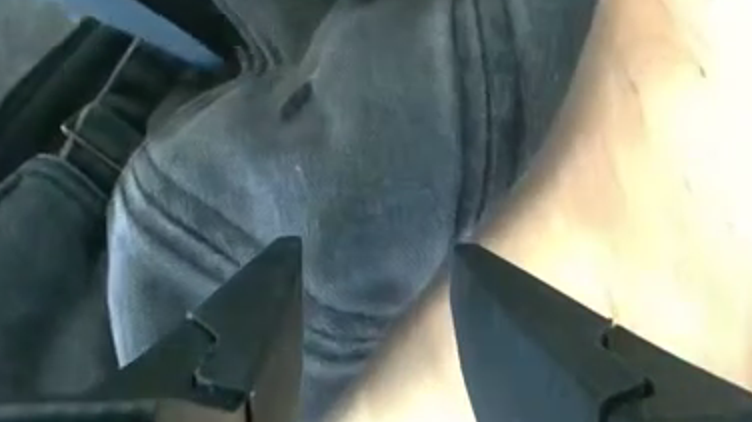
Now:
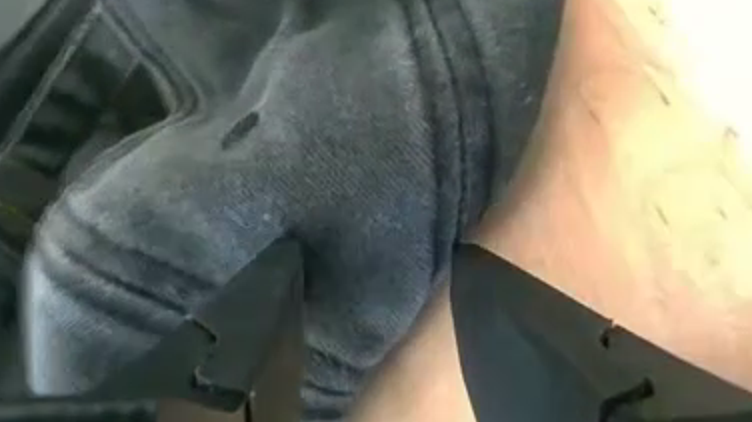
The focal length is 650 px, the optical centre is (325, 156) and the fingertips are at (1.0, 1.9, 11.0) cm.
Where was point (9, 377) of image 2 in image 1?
[93, 295]
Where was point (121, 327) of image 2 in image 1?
[178, 263]
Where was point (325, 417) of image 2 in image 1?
[349, 359]
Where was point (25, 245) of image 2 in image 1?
[112, 183]
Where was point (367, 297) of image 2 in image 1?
[390, 256]
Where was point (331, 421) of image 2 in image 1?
[356, 361]
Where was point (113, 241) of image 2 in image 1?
[181, 187]
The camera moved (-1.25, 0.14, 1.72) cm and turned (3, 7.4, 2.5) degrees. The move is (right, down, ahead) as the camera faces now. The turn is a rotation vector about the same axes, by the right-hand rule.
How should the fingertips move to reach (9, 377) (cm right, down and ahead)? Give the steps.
Same point in image 1: (93, 295)
Lens distortion: small, but the point shifts too little to triangulate reliably
Depth: about 13.4 cm
Right of the camera = (x - centre x) * depth / focal length = (9 - 325) * 13.4 / 650 = -6.5 cm
Down from the camera = (y - centre y) * depth / focal length = (377 - 156) * 13.4 / 650 = 4.6 cm
Offset = (right, down, depth) - fingertips = (-6.5, 4.6, 13.4) - (1.0, 1.9, 11.0) = (-7.5, 2.7, 2.4) cm
Between the fingers? no
